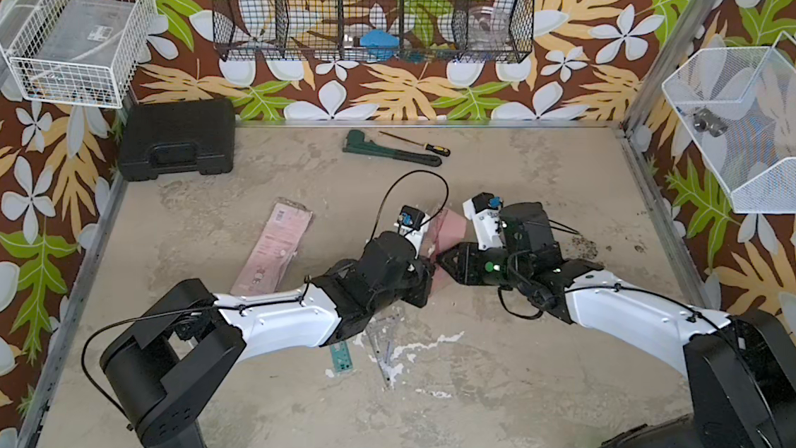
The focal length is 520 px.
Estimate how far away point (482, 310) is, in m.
0.941
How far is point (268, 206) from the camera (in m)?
1.089
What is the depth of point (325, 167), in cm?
115.8
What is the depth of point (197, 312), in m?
0.518
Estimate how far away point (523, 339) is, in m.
0.909
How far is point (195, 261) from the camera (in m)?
1.009
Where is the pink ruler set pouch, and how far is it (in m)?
(268, 263), 0.985 m
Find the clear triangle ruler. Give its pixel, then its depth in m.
(382, 334), 0.910 m
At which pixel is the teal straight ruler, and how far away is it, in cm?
(342, 355), 88.9 cm
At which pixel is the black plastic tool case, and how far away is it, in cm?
(189, 136), 118.8 cm
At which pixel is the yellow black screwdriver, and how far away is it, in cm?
(443, 152), 116.1 cm
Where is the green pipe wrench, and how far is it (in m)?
(357, 141), 1.179 m
